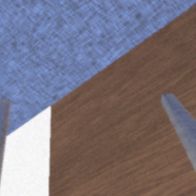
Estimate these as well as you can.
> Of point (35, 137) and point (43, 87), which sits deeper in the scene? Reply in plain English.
That's point (35, 137).
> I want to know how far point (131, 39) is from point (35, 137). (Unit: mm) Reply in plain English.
Close to 1319 millimetres.
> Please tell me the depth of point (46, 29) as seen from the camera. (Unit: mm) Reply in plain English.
Point (46, 29) sits about 495 millimetres away.
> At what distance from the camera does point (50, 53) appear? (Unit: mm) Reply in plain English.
523 millimetres, roughly.
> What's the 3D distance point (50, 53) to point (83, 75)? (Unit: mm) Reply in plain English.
Estimated: 73 millimetres.
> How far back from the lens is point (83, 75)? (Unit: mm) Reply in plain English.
Its depth is about 558 millimetres.
